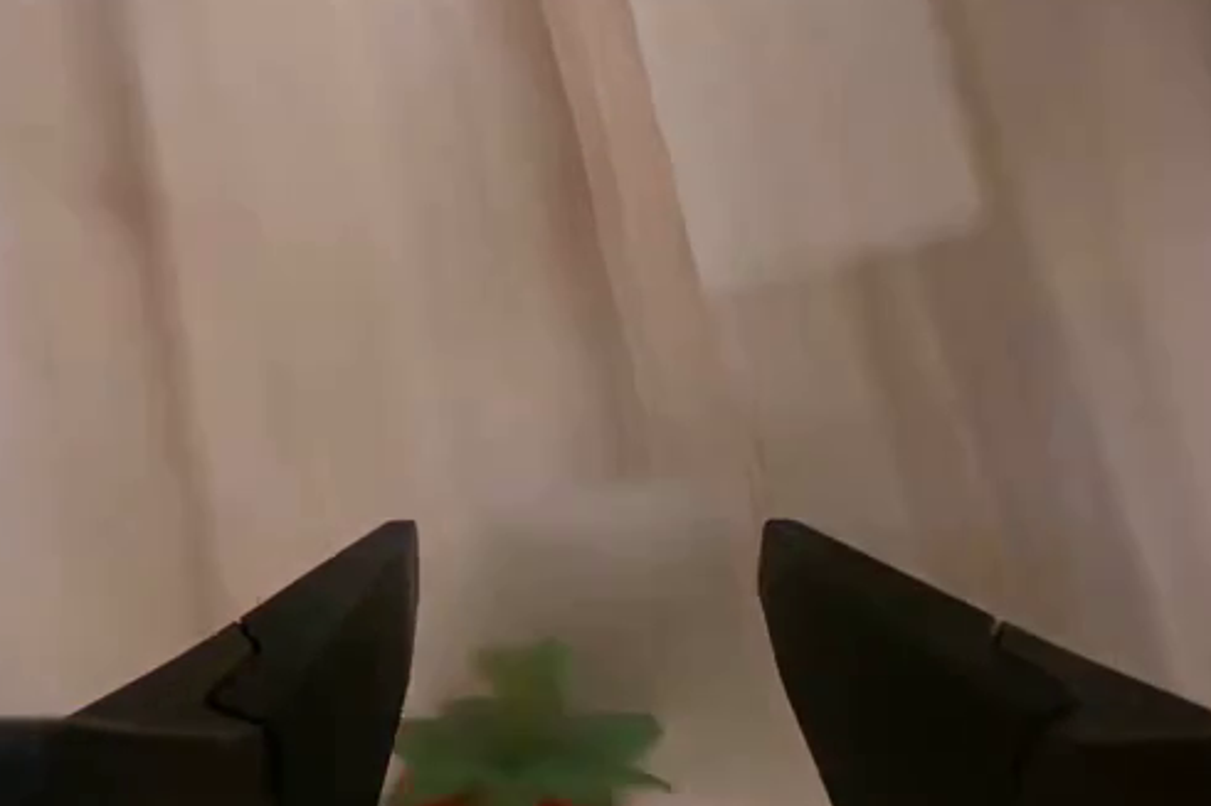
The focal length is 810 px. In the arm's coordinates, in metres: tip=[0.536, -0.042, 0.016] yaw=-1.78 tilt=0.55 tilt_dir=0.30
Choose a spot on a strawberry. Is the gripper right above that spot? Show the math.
Strawberry: at (519, 765)
Spot straight below the gripper: (626, 545)
Offset right in the image: about -0.017 m
Offset up in the image: about -0.034 m
Image right, in the arm's axes = (cos(yaw), sin(yaw)) = (cos(-1.78), sin(-1.78)) = (-0.208, -0.978)
Image up, in the arm's axes = (-sin(yaw), cos(yaw)) = (0.978, -0.208)
Move = offset right * image right + offset up * image up = -0.017 * (-0.208, -0.978) + (-0.034) * (0.978, -0.208) = (-0.030, 0.024) m
Target = tip + move = (0.536, -0.042) + (-0.030, 0.024) = (0.506, -0.018) m
Distance to move = sqrt((-0.030)^2 + 0.024^2) = 0.038 m
Lined up (within 0.02 m)? 0.038 >= 0.02, so no
